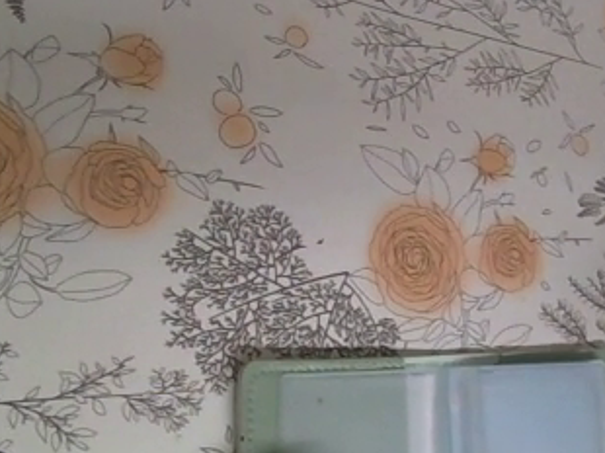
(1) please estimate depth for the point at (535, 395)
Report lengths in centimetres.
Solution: Roughly 26.6 cm.
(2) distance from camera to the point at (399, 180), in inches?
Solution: Roughly 10.8 in.
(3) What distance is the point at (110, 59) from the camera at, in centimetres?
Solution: Roughly 23.8 cm.
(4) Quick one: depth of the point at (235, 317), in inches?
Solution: Roughly 9.4 in.
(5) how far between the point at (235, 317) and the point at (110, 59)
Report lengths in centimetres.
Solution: Roughly 8.8 cm.
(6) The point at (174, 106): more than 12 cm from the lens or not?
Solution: Yep.
